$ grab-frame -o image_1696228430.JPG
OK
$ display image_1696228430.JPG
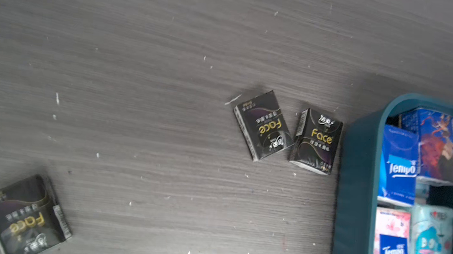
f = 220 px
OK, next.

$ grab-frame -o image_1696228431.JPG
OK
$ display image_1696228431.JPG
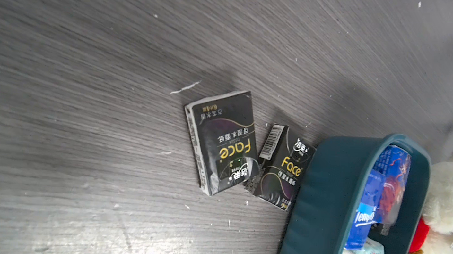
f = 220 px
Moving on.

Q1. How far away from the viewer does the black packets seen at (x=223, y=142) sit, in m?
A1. 0.150 m.

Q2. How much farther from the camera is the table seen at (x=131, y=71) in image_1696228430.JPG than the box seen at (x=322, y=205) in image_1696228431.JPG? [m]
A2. 0.038 m.

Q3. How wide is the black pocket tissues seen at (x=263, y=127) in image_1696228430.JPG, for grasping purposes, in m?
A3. 0.049 m.

